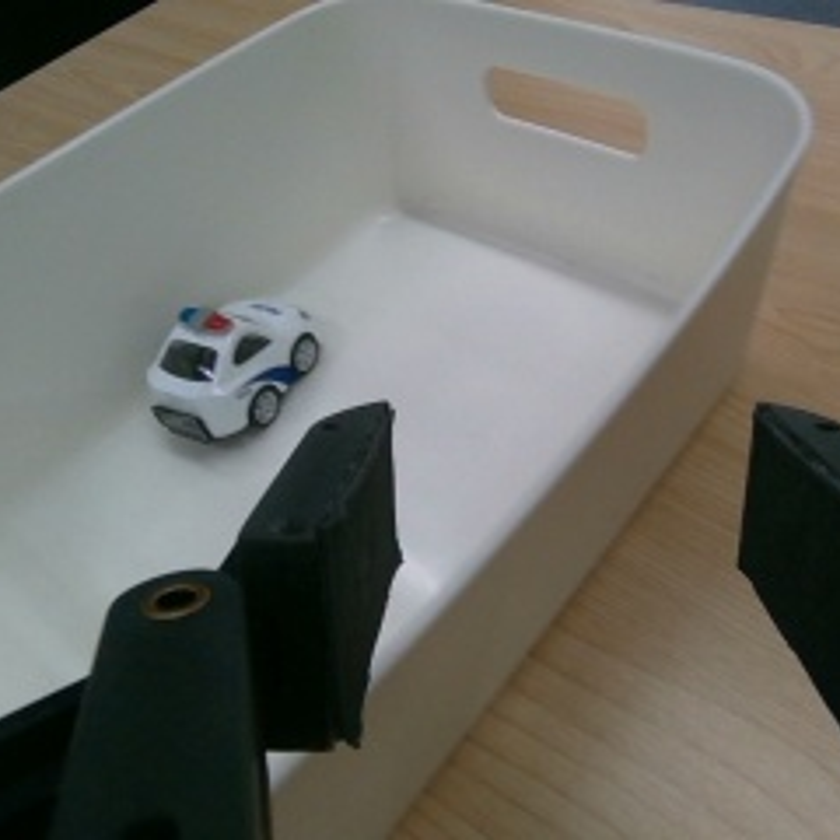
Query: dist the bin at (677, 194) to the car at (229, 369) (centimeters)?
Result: 16.5 centimeters
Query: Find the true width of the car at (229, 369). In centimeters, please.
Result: 6.0 centimeters
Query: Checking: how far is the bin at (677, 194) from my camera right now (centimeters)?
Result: 26.1 centimeters
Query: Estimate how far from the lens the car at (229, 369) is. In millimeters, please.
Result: 259 millimeters
